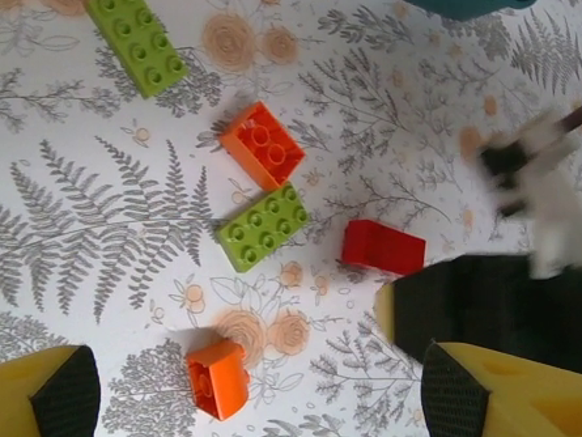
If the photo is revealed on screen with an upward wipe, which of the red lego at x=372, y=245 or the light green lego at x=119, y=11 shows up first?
The red lego
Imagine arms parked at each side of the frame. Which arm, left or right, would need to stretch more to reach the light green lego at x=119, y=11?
Right
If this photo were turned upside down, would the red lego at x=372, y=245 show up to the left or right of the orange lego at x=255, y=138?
Left
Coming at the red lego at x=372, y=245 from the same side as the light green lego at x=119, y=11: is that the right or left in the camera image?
Left
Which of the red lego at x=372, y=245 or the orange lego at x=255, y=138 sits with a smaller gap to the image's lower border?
The red lego
